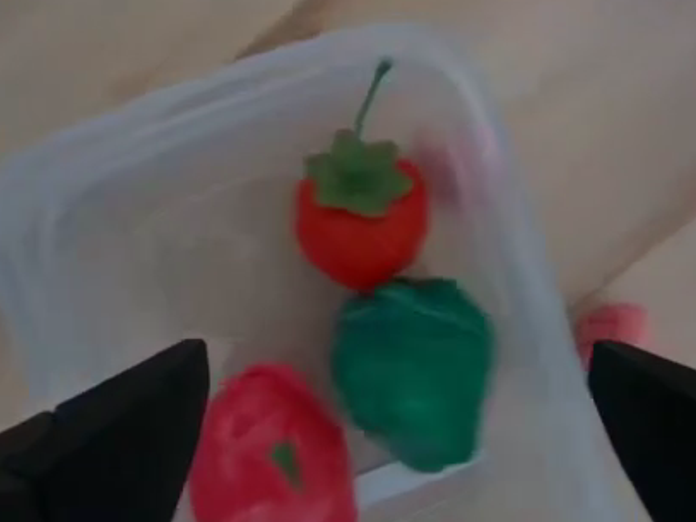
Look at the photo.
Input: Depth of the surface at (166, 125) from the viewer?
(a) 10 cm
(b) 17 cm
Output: b
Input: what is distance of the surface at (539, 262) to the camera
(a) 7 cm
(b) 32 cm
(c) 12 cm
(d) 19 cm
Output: d
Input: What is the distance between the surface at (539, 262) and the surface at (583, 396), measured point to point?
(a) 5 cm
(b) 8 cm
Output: a
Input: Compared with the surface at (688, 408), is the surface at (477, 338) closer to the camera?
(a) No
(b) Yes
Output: a
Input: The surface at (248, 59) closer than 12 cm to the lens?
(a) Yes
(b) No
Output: b
